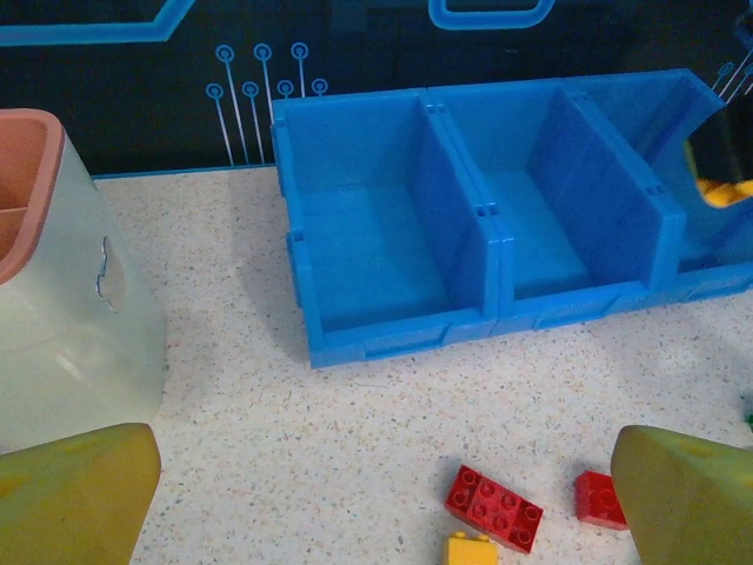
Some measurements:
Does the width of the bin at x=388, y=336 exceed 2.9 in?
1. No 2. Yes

2

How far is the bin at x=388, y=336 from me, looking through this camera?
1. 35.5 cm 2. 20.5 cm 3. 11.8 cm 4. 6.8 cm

1

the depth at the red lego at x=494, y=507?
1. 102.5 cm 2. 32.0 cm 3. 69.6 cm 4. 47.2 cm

2

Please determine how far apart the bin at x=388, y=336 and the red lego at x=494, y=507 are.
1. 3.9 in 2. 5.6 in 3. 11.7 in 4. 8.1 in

2

